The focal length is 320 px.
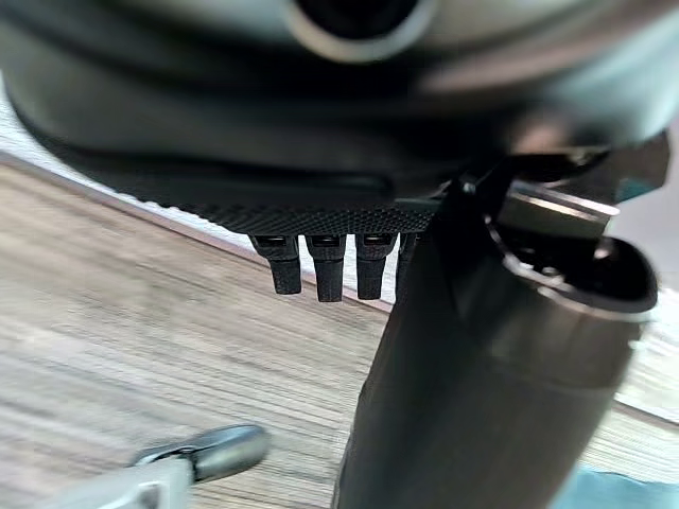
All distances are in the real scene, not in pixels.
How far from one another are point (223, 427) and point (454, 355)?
58.8 centimetres

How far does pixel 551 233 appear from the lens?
0.203 ft

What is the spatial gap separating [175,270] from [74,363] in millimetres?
201

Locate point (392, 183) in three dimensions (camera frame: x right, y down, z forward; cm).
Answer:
(0.8, -1.7, 6.4)

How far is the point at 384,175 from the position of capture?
0.061 m

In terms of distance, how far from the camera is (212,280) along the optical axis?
536 mm

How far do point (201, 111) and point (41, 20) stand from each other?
0.065 ft

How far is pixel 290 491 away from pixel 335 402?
0.170 m

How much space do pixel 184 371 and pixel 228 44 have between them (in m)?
0.597

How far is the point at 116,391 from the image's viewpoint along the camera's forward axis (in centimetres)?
51.2

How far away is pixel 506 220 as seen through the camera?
0.060m

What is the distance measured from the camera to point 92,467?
1.618ft

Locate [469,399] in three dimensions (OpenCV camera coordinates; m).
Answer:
(0.023, 0.026, 0.064)

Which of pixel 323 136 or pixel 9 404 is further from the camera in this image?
pixel 9 404

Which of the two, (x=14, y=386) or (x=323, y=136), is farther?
(x=14, y=386)

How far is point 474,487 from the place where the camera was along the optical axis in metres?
0.072

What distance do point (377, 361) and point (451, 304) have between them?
0.034 m

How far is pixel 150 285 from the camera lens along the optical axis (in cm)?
51.5

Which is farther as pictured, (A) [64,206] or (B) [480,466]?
(A) [64,206]

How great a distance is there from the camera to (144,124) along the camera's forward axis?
50mm

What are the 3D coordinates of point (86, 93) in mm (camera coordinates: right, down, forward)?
(-39, -25, 47)
